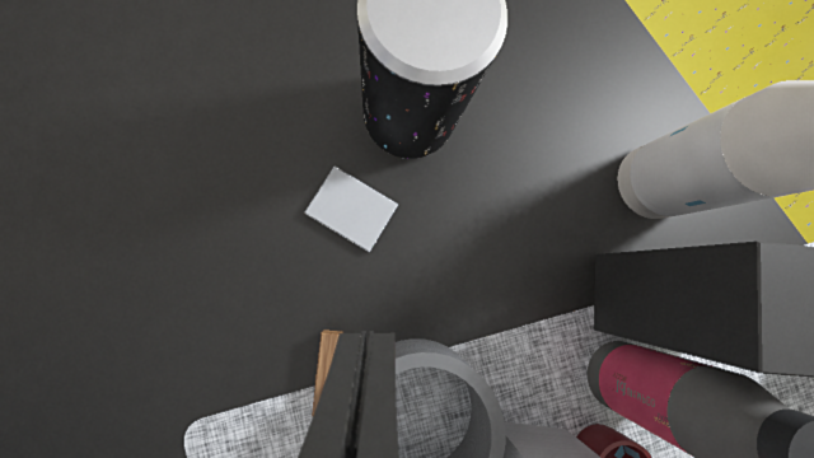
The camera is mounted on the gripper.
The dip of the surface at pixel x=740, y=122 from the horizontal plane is 90°.
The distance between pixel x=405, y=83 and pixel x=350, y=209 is 0.12 meters.
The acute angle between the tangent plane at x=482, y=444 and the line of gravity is 0°.
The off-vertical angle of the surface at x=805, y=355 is 90°.
